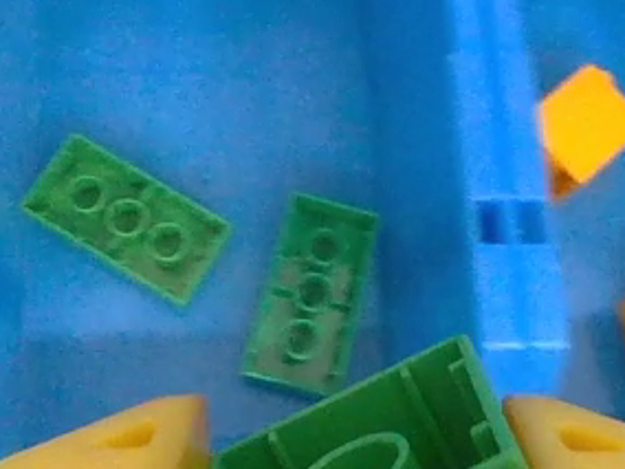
(1) What would you say the width of the small green plastic brick at (x=159, y=236) is? I need it in centimetres. No need to be exact.
Solution: 3 centimetres or so.
(2) What distance is the orange-yellow lego at (x=588, y=124) from the camera at? I need it in centimetres. No need to be exact.
Solution: I'd say 32 centimetres.
(3) How long is the small green plastic brick at (x=159, y=236), as best you can tell? I need it in centimetres. No need to be exact.
Solution: 6 centimetres, roughly.
(4) From the camera, how far is the small green plastic brick at (x=159, y=236)? I need it in centimetres. No need to be exact.
Solution: Looks like 29 centimetres.
